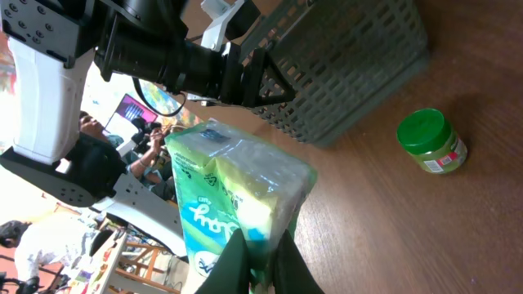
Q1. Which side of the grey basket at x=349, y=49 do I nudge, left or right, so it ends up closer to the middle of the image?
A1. right

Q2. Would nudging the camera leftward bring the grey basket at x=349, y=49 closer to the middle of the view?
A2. no

